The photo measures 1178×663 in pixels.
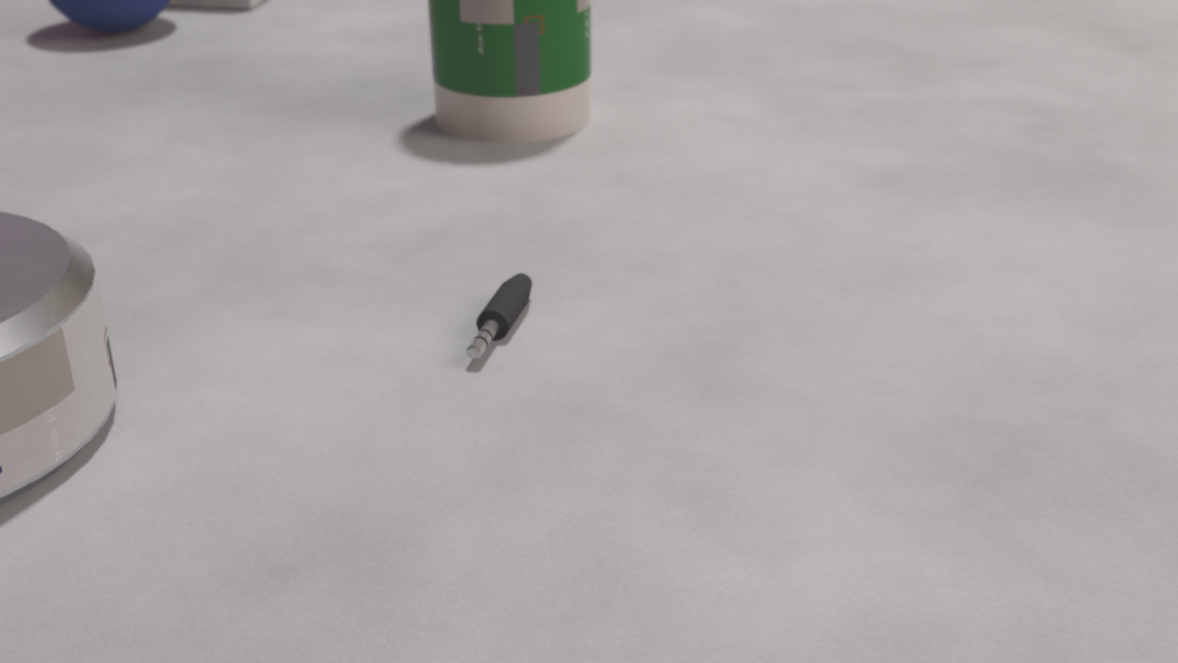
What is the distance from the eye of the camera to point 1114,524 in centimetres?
25.4

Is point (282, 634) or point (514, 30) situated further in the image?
point (514, 30)

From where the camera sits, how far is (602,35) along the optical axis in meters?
0.555

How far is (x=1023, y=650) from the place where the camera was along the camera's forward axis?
22.4 cm

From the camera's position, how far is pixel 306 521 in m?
0.259

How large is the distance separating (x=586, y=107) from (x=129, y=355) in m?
0.189

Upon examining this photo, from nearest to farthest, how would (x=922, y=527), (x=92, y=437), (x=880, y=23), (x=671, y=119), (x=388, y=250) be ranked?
(x=922, y=527) < (x=92, y=437) < (x=388, y=250) < (x=671, y=119) < (x=880, y=23)

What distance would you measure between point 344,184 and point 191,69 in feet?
0.469

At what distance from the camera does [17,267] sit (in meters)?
0.276

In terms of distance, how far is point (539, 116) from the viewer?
17.35 inches

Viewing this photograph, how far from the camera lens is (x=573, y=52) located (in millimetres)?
440

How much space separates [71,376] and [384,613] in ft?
0.274

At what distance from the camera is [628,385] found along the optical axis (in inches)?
11.91

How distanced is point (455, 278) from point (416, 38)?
0.230 metres

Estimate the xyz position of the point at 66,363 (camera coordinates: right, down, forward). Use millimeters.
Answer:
(-100, 6, 267)

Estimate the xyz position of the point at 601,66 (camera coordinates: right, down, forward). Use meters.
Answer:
(0.005, -0.098, 0.518)

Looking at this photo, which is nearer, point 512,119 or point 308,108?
point 512,119
